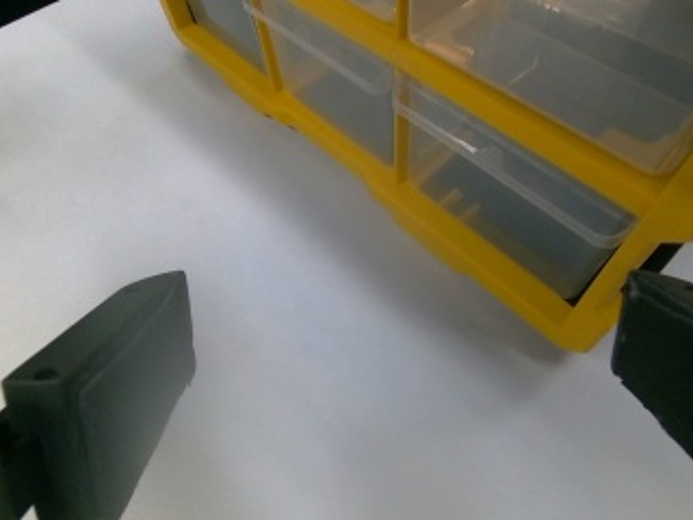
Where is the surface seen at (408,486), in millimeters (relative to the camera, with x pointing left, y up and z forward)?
(-29, -105, 217)

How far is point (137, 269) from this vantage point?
29.5 cm

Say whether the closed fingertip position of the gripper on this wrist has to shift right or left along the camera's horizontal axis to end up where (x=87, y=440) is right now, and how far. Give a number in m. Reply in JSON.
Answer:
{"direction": "left", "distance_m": 0.046}

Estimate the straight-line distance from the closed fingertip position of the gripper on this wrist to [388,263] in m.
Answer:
0.169

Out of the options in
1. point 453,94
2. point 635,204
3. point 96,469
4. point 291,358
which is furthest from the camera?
point 291,358

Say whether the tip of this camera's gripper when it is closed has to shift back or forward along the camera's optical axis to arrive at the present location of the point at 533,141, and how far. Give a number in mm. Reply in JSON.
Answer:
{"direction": "forward", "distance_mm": 57}

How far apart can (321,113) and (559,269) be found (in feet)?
0.587

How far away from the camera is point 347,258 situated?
0.934 ft

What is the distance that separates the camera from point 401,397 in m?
0.239

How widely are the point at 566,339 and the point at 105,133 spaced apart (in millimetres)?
350

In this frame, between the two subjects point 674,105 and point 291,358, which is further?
point 291,358

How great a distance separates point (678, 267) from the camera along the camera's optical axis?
0.260m

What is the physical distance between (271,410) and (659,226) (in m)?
0.190

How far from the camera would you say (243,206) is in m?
0.313

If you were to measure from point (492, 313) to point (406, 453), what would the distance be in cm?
8.8

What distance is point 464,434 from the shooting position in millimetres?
226

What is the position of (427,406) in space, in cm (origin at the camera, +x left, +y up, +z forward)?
(-4.1, -7.3, 23.5)

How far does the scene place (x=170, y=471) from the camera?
232 millimetres

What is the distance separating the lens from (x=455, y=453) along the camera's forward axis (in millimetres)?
222

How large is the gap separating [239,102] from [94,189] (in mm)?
123

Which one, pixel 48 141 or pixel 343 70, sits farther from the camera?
pixel 48 141

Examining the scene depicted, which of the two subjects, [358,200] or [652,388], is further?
[358,200]

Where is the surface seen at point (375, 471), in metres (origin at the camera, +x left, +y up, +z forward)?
(-0.014, -0.100, 0.222)

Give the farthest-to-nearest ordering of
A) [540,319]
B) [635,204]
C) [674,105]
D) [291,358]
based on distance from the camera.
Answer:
[291,358] > [540,319] > [635,204] > [674,105]

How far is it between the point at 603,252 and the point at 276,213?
19.4 cm

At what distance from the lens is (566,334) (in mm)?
222

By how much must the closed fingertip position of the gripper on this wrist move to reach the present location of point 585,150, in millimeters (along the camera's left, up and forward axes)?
(-70, 44, 46)
